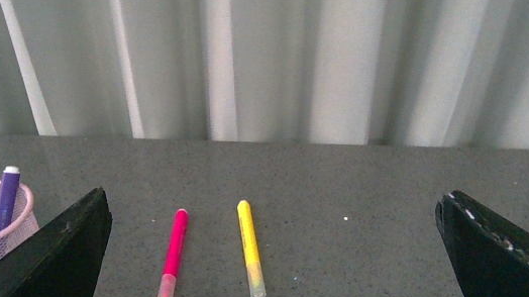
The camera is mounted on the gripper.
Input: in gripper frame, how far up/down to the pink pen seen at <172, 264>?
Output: down by 28.4 centimetres
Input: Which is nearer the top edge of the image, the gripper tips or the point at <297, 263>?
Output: the gripper tips
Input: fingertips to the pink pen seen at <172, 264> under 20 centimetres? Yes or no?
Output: no
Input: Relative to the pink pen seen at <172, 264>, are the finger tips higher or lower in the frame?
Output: higher
